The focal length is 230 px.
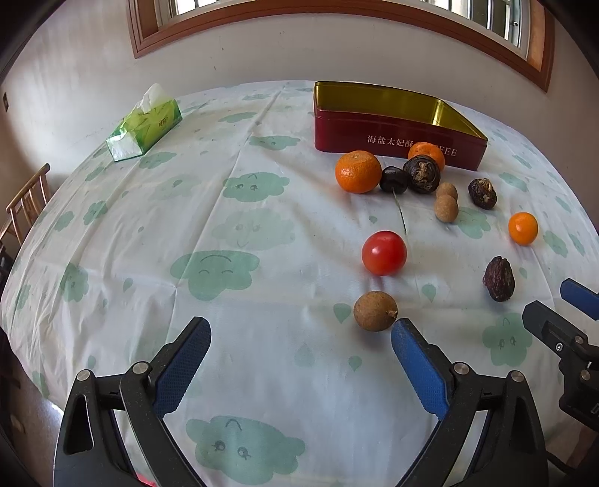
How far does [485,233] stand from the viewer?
0.172m

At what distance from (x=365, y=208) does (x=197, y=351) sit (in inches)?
6.54

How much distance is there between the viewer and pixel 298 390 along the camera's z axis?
11.2 cm

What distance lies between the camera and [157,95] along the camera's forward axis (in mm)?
284

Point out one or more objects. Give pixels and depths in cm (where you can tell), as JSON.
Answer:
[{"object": "brown longan", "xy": [376, 311], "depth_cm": 11.9}, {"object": "wooden chair", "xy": [26, 202]}, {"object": "red tomato", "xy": [383, 253], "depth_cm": 13.6}, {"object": "green tissue pack", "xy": [144, 127], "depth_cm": 27.3}]

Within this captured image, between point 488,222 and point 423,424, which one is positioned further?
point 488,222

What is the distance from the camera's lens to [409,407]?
10.0 centimetres

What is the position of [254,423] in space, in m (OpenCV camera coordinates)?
(-0.026, 0.093, 0.100)

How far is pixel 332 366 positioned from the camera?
4.68 inches

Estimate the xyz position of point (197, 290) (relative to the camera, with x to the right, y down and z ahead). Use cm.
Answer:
(-7.3, 2.6, 15.0)

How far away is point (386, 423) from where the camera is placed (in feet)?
0.315

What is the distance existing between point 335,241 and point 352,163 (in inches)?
2.78

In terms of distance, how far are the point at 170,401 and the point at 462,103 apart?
3.021 ft

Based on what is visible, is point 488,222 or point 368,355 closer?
point 368,355

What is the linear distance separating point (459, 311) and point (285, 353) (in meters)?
0.123

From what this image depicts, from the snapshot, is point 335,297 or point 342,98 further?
point 342,98

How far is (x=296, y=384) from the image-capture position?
114 millimetres

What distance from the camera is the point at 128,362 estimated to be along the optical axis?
0.380 ft
